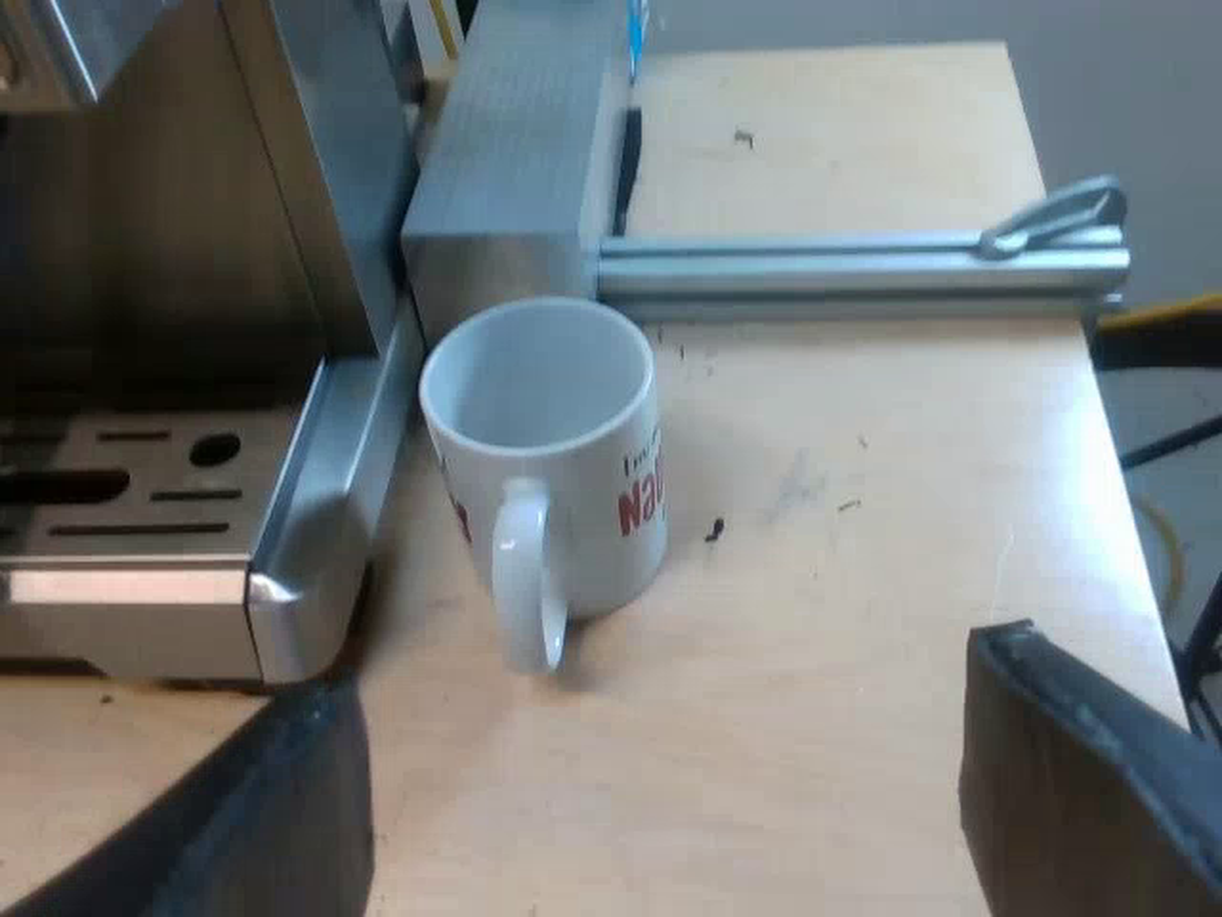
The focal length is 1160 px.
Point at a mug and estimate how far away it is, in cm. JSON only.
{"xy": [583, 501], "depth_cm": 39.4}
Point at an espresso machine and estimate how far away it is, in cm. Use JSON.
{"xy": [182, 218], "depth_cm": 43.7}
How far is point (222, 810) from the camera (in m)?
0.09
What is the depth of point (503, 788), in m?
0.40
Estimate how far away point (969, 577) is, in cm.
44.4
